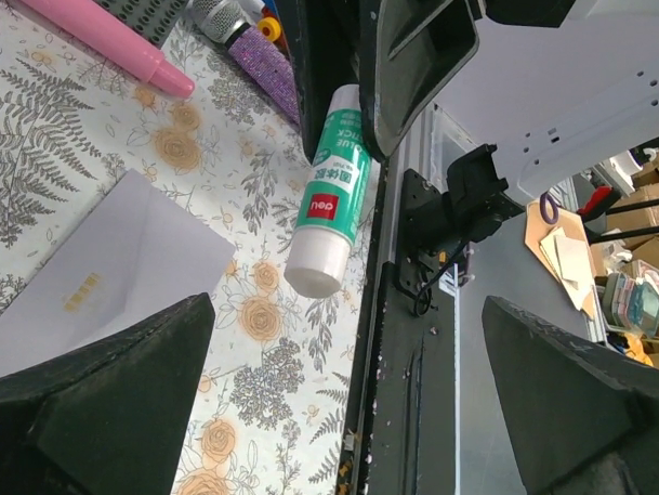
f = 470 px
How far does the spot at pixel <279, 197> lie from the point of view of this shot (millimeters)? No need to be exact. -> 485
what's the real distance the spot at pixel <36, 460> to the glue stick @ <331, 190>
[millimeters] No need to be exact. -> 97
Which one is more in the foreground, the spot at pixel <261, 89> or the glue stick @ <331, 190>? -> glue stick @ <331, 190>
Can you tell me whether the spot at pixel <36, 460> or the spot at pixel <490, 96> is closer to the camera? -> spot at pixel <36, 460>
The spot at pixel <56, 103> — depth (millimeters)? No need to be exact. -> 374
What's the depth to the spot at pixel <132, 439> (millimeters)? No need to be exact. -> 97
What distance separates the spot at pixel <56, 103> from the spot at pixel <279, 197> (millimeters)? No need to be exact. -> 208
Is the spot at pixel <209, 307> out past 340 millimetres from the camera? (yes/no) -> no
